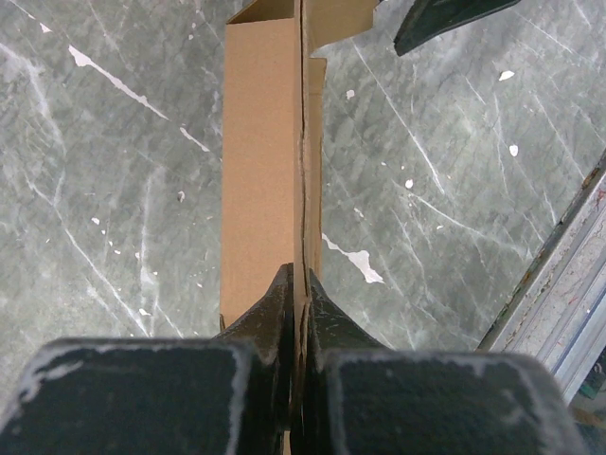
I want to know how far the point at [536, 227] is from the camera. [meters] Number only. 0.336
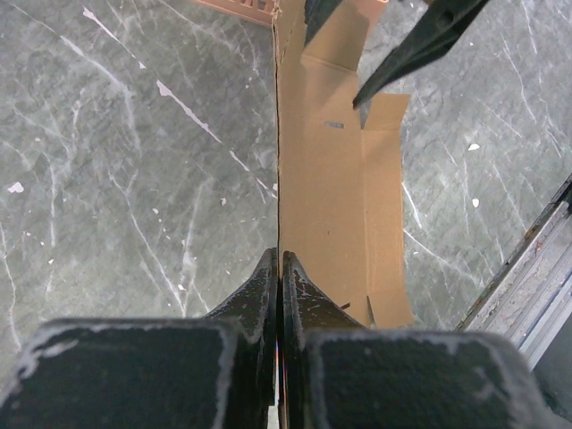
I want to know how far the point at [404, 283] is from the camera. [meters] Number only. 0.379
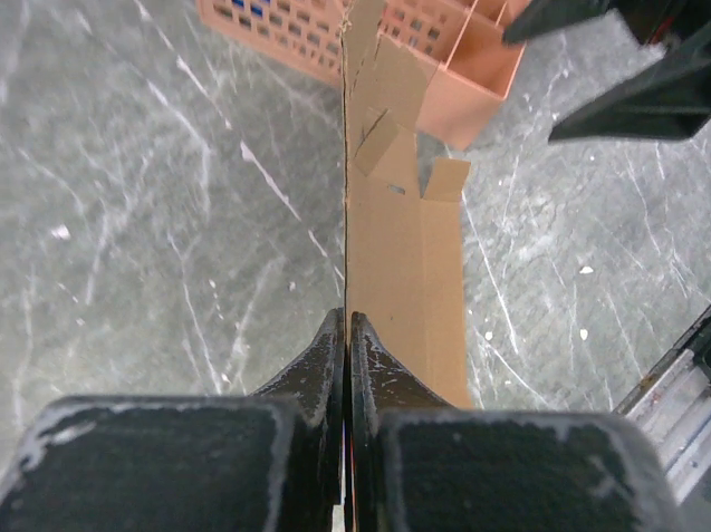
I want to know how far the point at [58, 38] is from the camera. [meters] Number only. 0.428
